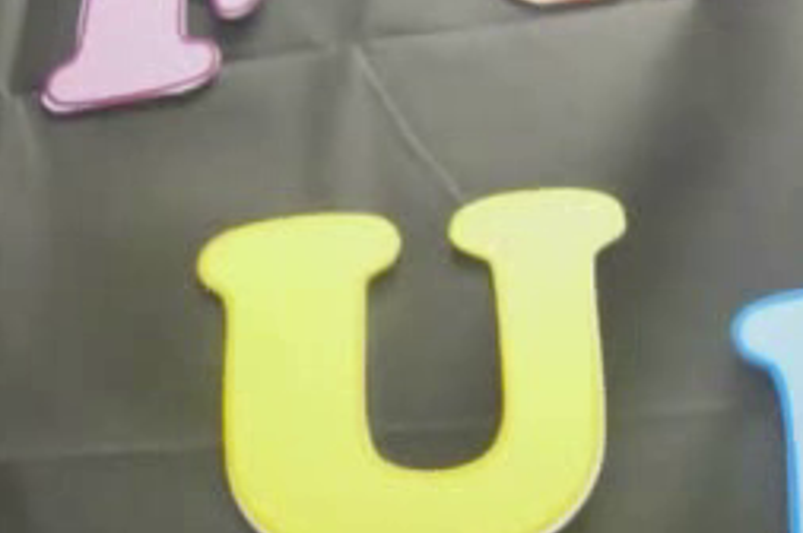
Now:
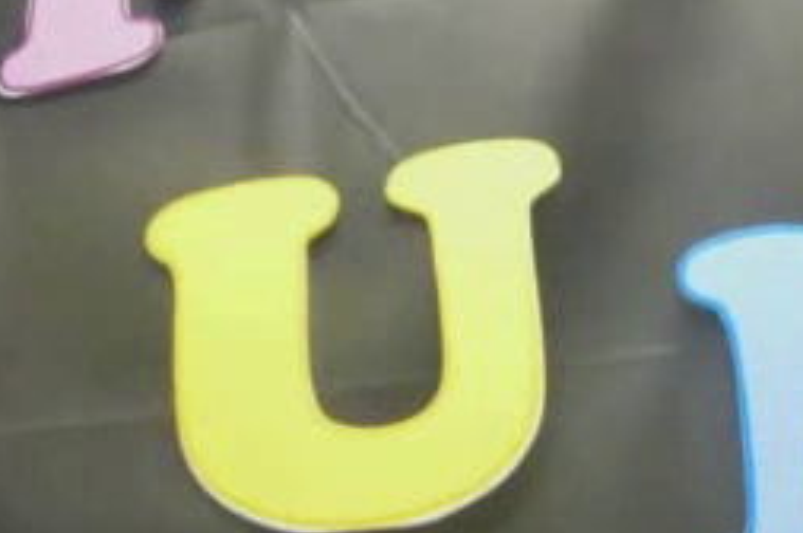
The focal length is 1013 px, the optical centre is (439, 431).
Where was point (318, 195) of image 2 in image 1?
[380, 233]
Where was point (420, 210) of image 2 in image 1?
[484, 256]
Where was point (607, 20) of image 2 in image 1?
[671, 75]
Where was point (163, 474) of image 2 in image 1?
[207, 507]
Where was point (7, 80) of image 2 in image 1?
[55, 94]
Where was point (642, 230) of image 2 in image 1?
[699, 285]
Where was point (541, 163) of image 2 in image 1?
[606, 215]
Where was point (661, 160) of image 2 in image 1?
[718, 216]
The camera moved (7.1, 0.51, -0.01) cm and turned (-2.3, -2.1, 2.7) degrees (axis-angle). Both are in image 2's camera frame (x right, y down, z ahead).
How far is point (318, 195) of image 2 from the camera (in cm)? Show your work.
Same point in image 1: (380, 233)
Lens distortion: too large to triangulate
Estimated depth ≈ 82.4 cm
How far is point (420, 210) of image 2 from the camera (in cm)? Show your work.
Same point in image 1: (484, 256)
Lens distortion: too large to triangulate
Estimated depth ≈ 80.6 cm
